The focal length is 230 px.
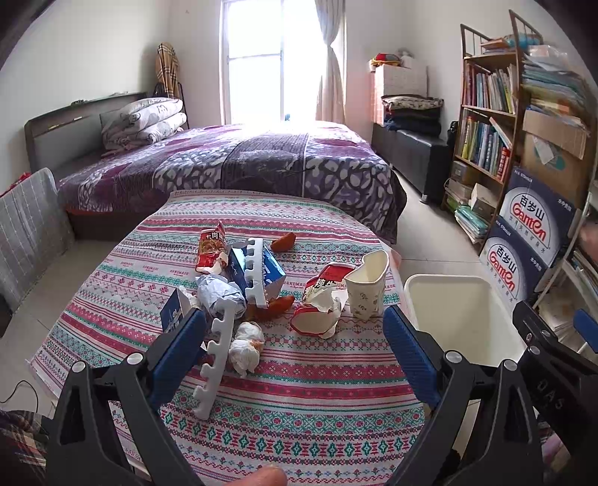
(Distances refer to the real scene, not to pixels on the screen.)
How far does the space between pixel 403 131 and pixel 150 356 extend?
6.279 ft

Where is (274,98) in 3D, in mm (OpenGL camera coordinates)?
(-233, 1750, -2299)

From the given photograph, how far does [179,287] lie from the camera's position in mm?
341

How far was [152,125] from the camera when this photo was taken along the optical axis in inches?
53.98

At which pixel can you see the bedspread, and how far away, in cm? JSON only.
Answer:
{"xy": [261, 164], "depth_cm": 67.0}

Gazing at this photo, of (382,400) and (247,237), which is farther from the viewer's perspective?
(247,237)

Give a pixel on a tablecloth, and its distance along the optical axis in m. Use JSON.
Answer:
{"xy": [307, 378], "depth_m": 0.235}

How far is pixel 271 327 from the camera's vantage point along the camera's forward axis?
0.965 feet

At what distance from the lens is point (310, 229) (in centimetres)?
48.3

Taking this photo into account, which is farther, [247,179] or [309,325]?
[247,179]

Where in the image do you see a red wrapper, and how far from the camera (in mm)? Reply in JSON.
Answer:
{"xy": [210, 245], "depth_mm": 367}

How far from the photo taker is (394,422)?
179 millimetres

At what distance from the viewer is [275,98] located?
229.5 cm

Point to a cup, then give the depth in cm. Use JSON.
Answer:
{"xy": [366, 288], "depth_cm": 25.5}

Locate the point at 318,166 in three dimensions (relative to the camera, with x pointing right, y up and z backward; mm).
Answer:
(71, 243, -658)

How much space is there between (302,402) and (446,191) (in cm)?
136.7

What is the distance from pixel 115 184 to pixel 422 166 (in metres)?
1.613

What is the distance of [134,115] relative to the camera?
1.165 meters

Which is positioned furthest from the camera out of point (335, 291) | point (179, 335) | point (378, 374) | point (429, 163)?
point (429, 163)

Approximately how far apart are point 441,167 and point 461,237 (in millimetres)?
433

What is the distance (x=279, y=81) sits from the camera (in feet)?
7.093

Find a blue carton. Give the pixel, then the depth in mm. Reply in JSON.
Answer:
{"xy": [270, 269], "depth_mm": 335}
